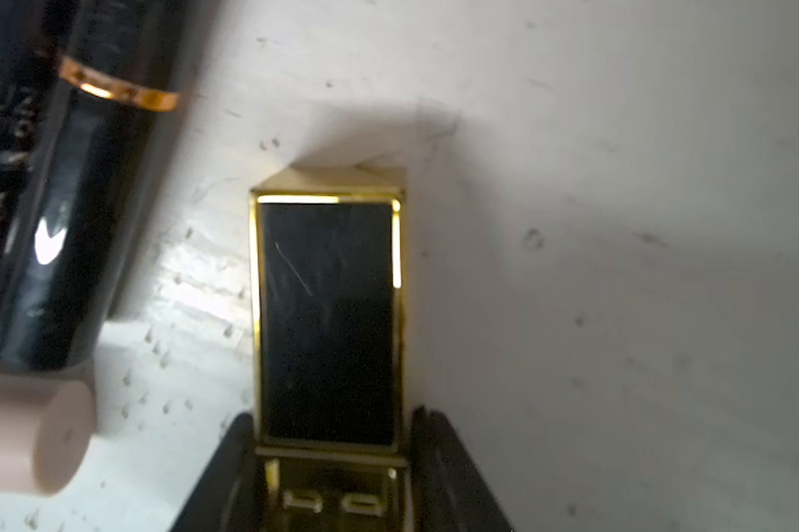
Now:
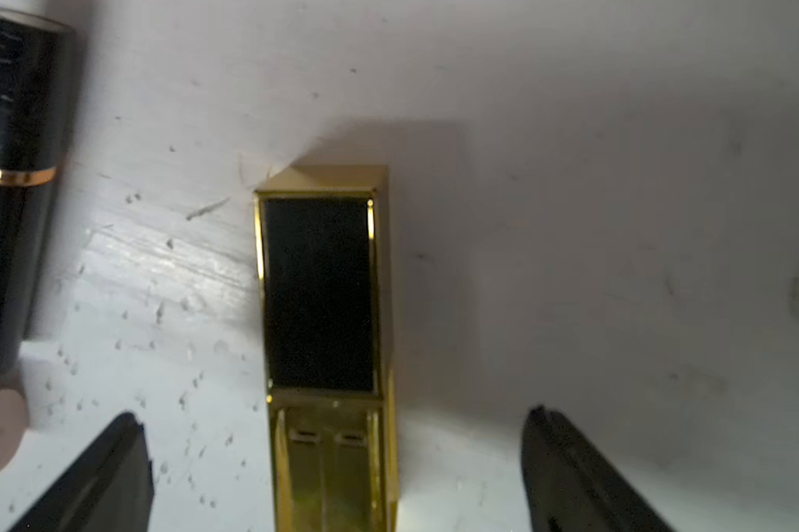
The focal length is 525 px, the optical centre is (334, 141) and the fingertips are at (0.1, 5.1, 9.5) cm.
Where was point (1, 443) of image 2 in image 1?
[68, 450]
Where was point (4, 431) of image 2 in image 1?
[71, 435]
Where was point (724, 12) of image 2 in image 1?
out of view
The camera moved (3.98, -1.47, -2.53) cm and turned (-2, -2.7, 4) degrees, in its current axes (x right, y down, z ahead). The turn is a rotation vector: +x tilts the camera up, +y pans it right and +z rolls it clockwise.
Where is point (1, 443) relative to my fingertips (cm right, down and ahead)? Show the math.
Match in image 1: (68, 450)
Lens distortion: small
Without the rotation = (68, 450) rotated by (2, 2.7, -4) degrees = (124, 436)
Parallax in x = 124 - 1 = 123 px
Pixels from centre = 124 - 334 = -210 px
Depth = (focal length * move right - pixels from centre * move ahead) / parallax = (525 * 3.98 - (-210) * (-2.53)) / 123 = (2089.5 - 531.3) / 123 = 1558.2 / 123 = 12.7 cm
Right of the camera: about -8.1 cm
Down from the camera: about 6.8 cm
From the fingertips = (right, down, depth) - fingertips = (-8.1, 6.8, 12.7) - (0.1, 5.1, 9.5) = (-8.2, 1.7, 3.2) cm
Between the fingers? no
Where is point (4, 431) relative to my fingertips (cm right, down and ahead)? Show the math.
Match in image 1: (71, 435)
Lens distortion: small
Without the rotation = (71, 435) rotated by (2, 2.7, -4) degrees = (125, 422)
Parallax in x = 125 - 4 = 121 px
Pixels from centre = 125 - 334 = -209 px
Depth = (focal length * move right - pixels from centre * move ahead) / parallax = (525 * 3.98 - (-209) * (-2.53)) / 121 = (2089.5 - 528.77) / 121 = 1560.73 / 121 = 12.9 cm
Right of the camera: about -8.2 cm
Down from the camera: about 6.7 cm
From the fingertips = (right, down, depth) - fingertips = (-8.2, 6.7, 12.9) - (0.1, 5.1, 9.5) = (-8.3, 1.6, 3.4) cm
Between the fingers? no
